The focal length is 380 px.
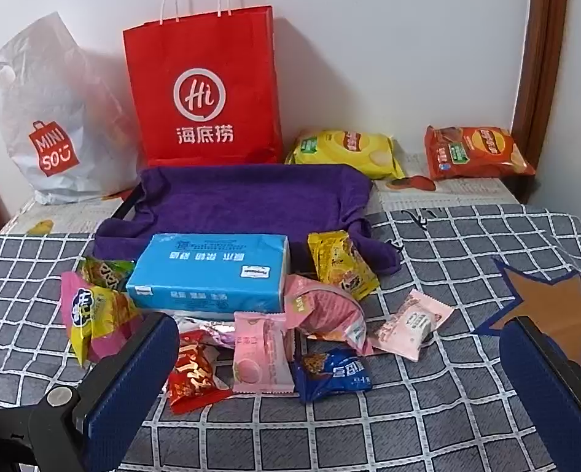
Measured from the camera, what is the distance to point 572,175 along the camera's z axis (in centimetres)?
50.4

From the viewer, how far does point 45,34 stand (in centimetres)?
42.0

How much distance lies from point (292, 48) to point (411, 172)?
29.3 cm

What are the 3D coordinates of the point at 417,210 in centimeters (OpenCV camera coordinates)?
(17.3, -3.4, 49.6)

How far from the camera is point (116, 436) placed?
0.236ft

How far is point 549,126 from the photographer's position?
0.56 meters

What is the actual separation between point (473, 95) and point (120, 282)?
0.65 meters

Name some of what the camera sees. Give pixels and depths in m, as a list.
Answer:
- blue packet (335, 373): 0.300 m
- pink packet (262, 353): 0.304 m
- pink-and-yellow bag (96, 313): 0.306 m
- yellow chip bag (347, 150): 0.596 m
- yellow packet (342, 263): 0.358 m
- blue tissue pack (212, 273): 0.349 m

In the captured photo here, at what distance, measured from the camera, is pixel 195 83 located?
0.52 m

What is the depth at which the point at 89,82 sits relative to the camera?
1.696ft

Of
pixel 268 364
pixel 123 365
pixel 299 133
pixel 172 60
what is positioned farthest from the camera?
pixel 299 133

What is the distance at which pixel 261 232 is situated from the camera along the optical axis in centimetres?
48.8

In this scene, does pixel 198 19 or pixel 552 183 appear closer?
pixel 198 19

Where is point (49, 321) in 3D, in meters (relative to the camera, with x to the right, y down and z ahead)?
(-0.287, 0.104, 0.373)

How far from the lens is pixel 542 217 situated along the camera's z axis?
473mm

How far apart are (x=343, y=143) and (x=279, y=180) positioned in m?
0.13

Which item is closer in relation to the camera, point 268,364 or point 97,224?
point 268,364

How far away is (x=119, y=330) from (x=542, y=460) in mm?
375
